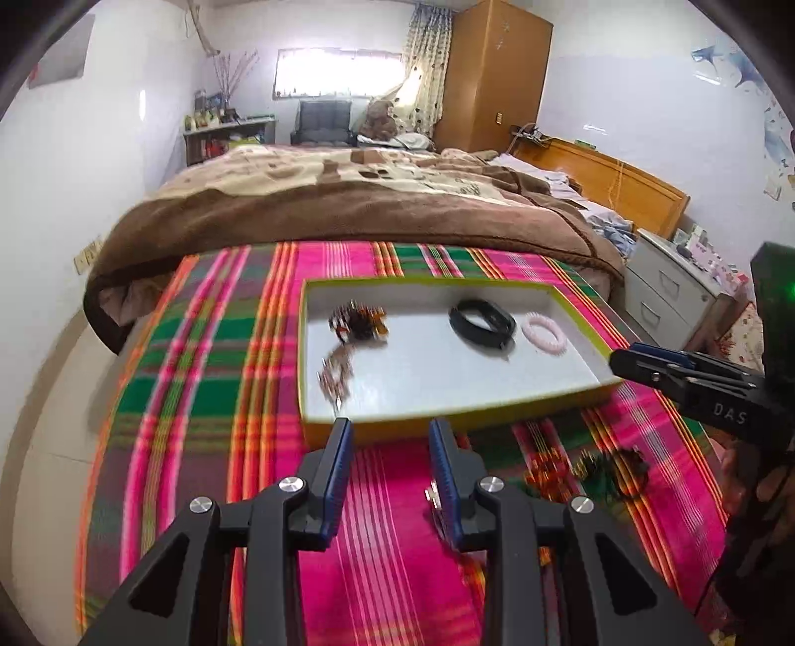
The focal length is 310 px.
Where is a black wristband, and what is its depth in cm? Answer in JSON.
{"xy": [501, 328], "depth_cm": 28.7}
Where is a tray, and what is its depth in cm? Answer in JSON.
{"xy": [426, 373], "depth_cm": 24.1}
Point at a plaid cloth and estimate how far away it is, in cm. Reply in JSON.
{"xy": [205, 418], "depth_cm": 18.1}
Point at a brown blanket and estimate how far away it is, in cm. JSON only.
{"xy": [255, 194], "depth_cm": 64.6}
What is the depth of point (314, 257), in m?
0.36
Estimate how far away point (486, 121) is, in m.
1.73
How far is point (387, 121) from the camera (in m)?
2.14
